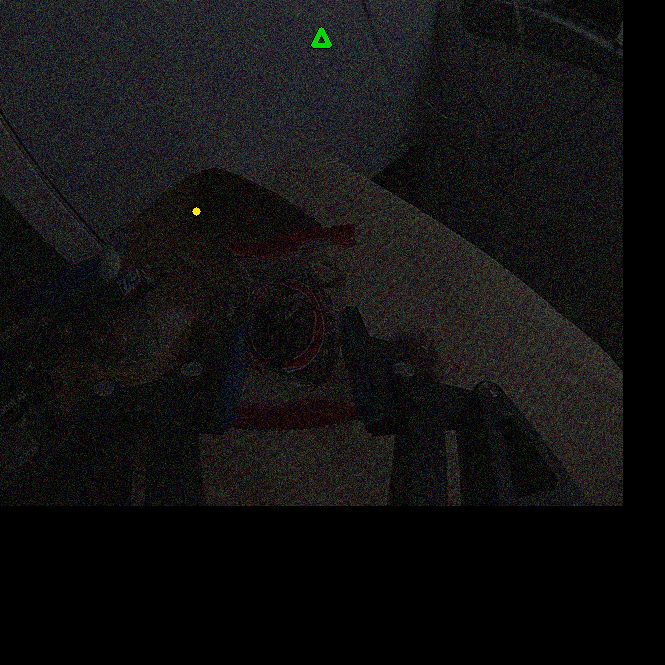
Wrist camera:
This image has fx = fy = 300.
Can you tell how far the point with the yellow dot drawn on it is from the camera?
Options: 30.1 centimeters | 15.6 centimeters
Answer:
30.1 centimeters
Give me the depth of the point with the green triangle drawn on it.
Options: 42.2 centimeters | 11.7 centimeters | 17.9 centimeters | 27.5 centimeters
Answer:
27.5 centimeters
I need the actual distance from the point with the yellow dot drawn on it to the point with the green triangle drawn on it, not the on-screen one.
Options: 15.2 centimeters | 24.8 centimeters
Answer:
24.8 centimeters
